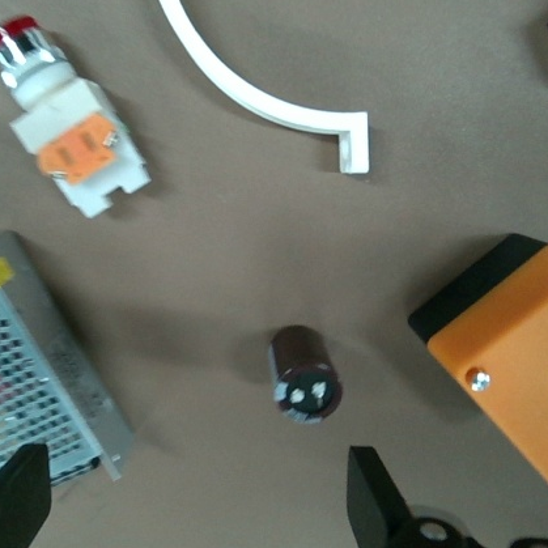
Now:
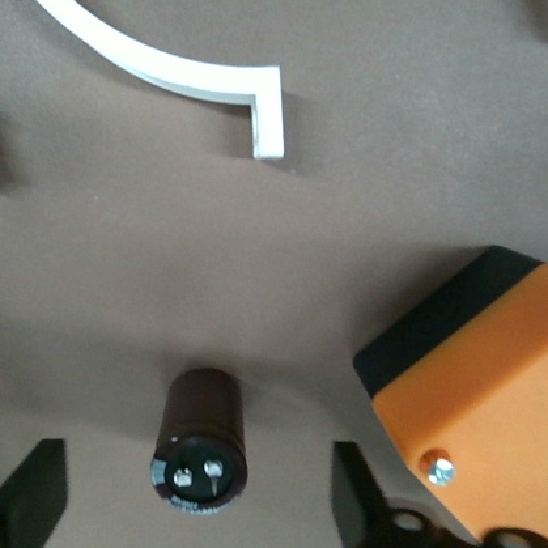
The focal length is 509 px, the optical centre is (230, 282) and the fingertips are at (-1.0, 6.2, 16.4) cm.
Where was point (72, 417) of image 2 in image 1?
[197, 364]
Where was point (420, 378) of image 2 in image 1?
[463, 324]
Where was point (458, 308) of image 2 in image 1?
[488, 277]
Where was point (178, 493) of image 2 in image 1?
[294, 406]
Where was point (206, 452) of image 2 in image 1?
[314, 377]
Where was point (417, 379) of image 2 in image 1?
[461, 325]
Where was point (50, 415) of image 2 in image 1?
[181, 362]
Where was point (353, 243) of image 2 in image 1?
[410, 232]
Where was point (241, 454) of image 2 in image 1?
[337, 379]
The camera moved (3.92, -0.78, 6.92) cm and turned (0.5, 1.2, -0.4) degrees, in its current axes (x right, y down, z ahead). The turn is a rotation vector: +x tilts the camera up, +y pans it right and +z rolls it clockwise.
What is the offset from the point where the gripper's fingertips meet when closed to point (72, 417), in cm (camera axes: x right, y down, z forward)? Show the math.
Same point in image 1: (197, 364)
Lens distortion: small
Corrected for the turn = (197, 364) rotated by (-0.5, -1.2, 0.4) degrees = (186, 368)
Shift in x = 186 - 72 = 114 px
Pixels from centre = 186 - 230 = -44 px
Depth = (focal length * move right - pixels from centre * move ahead) / shift = (509 * 3.92 - (-44) * 6.92) / 114 = (1995.28 - (-304.48)) / 114 = 2299.76 / 114 = 20.2 cm
Right of the camera = (x - centre x) * depth / focal length = (72 - 230) * 20.2 / 509 = -6.3 cm
Down from the camera = (y - centre y) * depth / focal length = (417 - 282) * 20.2 / 509 = 5.4 cm
Offset = (right, down, depth) - fingertips = (-6.3, 5.4, 20.2) - (-1.0, 6.2, 16.4) = (-5.3, -0.8, 3.8) cm
Would the fingertips close on that exact spot? no
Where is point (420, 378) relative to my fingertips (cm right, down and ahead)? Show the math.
Same point in image 1: (463, 324)
Lens distortion: small
Corrected for the turn = (463, 324) rotated by (-0.5, -1.2, 0.4) degrees = (450, 330)
Shift in y = 330 - 378 = -48 px
Pixels from centre = 330 - 282 = 48 px
Depth = (focal length * move down - pixels from centre * move ahead) / shift = (509 * (-0.78) - 48 * 6.92) / (-48) = (-397.02 - 332.16) / (-48) = -729.18 / (-48) = 15.2 cm
Right of the camera = (x - centre x) * depth / focal length = (420 - 230) * 15.2 / 509 = 5.7 cm
Down from the camera = (y - centre y) * depth / focal length = (378 - 282) * 15.2 / 509 = 2.9 cm
Offset = (right, down, depth) - fingertips = (5.7, 2.9, 15.2) - (-1.0, 6.2, 16.4) = (6.7, -3.3, -1.2) cm
Would the fingertips close on that exact spot? no
